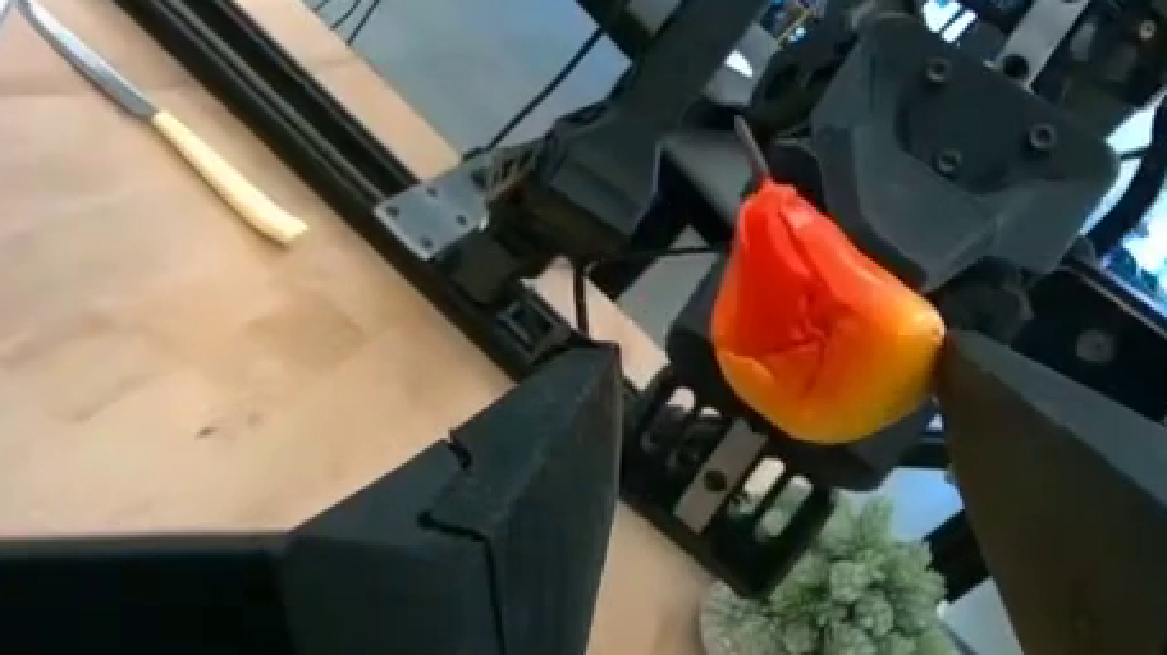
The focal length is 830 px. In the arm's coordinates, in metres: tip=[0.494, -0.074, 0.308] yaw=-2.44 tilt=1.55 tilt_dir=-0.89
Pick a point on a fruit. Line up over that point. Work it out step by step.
Fruit: at (820, 315)
Spot straight below the gripper: (776, 359)
Error right in the image: about 0.000 m
Error up in the image: about 0.000 m
Image right, in the arm's axes = (cos(yaw), sin(yaw)) = (cos(-2.44), sin(-2.44)) = (-0.764, -0.645)
Image up, in the arm's axes = (-sin(yaw), cos(yaw)) = (0.645, -0.764)
Move = error right * image right + error up * image up = 0.000 * (-0.764, -0.645) + 0.000 * (0.645, -0.764) = (0.000, 0.000) m
New position = tip + move = (0.494, -0.074) + (0.000, 0.000) = (0.494, -0.074) m
Length of the move = sqrt(0.000^2 + 0.000^2) = 0.000 m
Lined up to begin with (within 0.02 m)? 0.000 < 0.02, so yes
